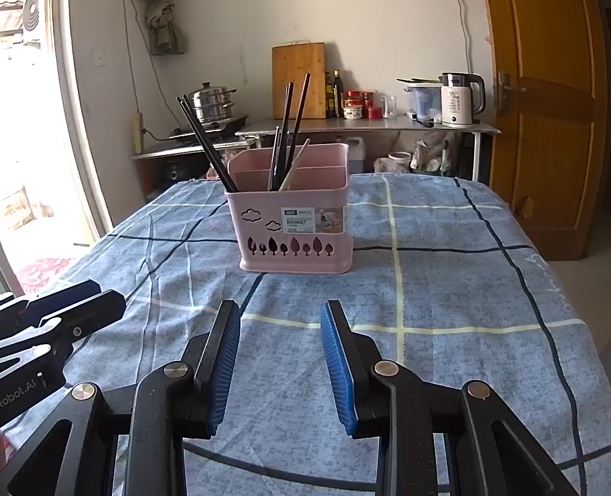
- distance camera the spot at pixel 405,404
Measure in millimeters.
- 67 mm.
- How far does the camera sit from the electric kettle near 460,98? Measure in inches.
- 42.6 in.
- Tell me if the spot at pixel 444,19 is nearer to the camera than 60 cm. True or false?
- False.
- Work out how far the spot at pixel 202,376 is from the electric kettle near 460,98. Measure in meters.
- 1.381 m.
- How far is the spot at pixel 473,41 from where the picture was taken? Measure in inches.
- 49.7 in.
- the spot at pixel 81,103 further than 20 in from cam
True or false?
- True.
